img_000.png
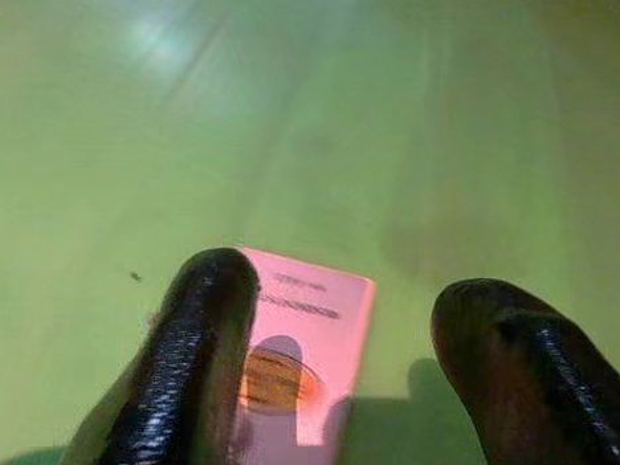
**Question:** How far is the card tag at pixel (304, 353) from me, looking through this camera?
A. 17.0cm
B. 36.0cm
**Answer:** A.

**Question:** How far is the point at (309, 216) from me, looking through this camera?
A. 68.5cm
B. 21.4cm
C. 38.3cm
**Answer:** B.

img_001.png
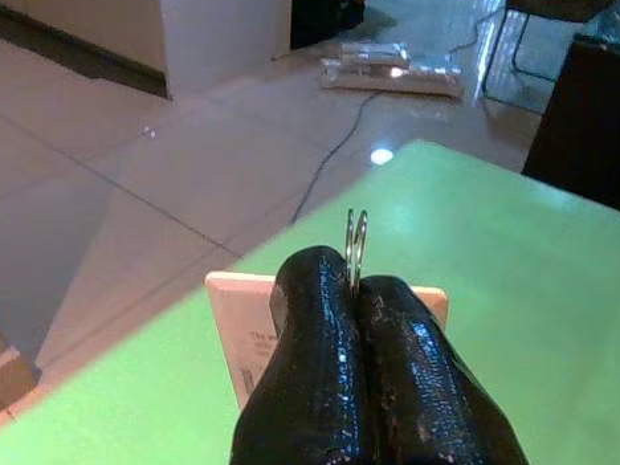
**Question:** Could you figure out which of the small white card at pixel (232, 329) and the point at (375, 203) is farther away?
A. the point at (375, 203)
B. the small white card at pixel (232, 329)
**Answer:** A.

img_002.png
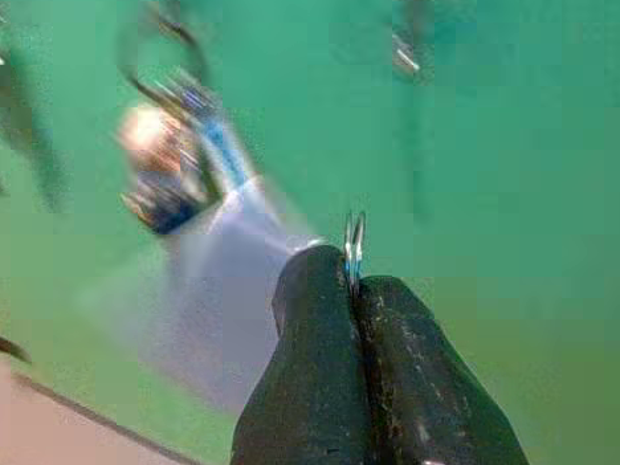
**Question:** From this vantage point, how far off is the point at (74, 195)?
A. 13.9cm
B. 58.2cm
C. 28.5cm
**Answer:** C.

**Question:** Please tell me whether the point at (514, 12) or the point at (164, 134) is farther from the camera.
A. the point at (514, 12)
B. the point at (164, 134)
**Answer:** B.

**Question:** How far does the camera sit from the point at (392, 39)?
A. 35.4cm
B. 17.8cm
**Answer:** B.

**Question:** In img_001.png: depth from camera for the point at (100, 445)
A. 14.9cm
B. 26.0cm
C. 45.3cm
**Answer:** B.

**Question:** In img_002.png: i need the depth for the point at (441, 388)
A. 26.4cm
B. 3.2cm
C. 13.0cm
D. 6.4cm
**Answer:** D.

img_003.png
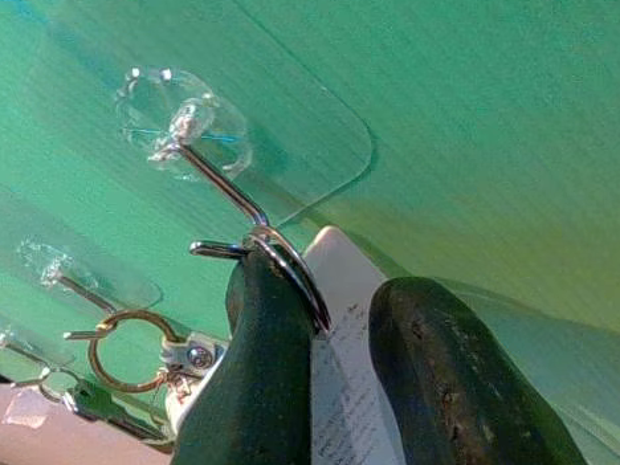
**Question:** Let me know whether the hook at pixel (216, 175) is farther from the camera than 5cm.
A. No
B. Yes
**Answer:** B.

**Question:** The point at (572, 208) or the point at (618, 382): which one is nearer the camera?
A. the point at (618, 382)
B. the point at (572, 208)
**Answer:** B.

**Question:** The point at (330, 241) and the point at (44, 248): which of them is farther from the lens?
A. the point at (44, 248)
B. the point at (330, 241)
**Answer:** A.

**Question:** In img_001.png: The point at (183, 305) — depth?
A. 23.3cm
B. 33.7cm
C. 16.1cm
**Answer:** B.

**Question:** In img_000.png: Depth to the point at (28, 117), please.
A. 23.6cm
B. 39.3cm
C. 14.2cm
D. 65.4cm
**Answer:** A.

